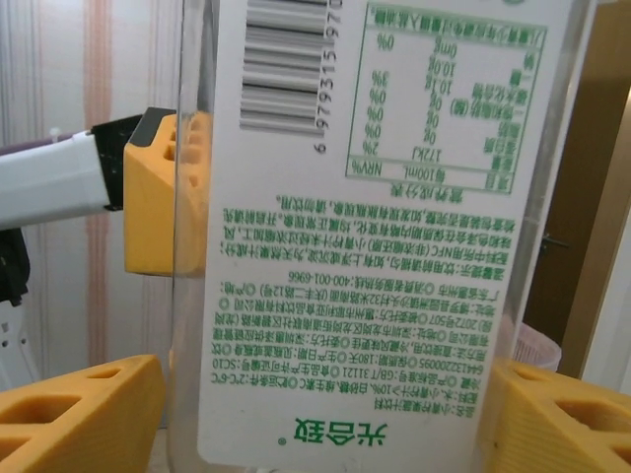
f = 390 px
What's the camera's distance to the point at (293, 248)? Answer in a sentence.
It's about 6.2cm away.
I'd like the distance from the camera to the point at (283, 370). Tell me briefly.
About 6.6cm from the camera.
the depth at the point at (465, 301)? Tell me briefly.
6.6cm, roughly.
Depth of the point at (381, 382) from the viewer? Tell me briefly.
Roughly 6.8cm from the viewpoint.
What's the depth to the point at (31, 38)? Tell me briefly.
Somewhere near 55.1cm.
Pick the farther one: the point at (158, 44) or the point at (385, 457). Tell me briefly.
The point at (158, 44), I'd say.
